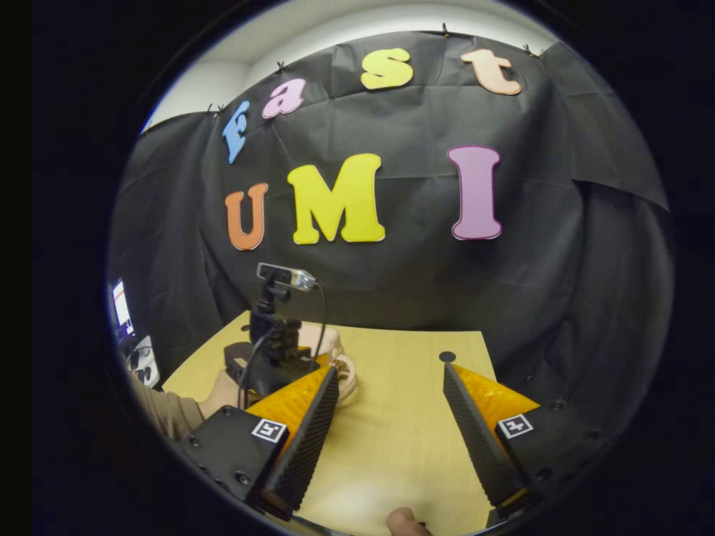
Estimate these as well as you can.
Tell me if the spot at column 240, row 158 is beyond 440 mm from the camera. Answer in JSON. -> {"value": true}
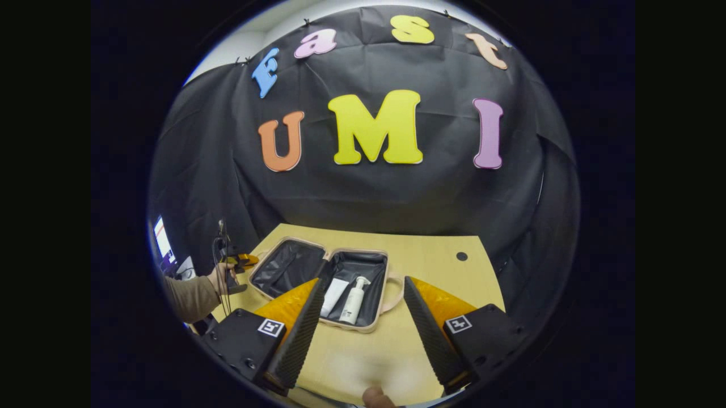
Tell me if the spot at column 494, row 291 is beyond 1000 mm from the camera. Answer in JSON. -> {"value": false}
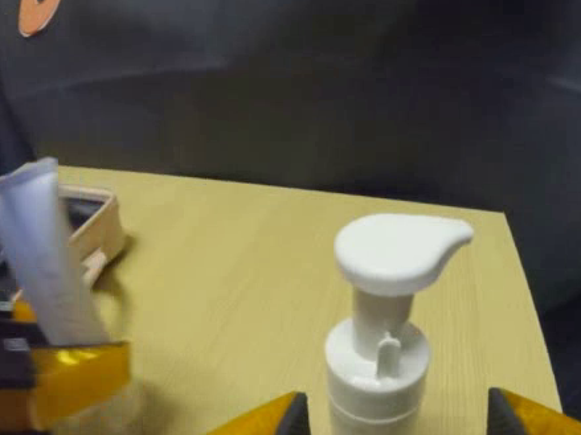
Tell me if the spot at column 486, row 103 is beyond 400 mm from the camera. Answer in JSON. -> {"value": true}
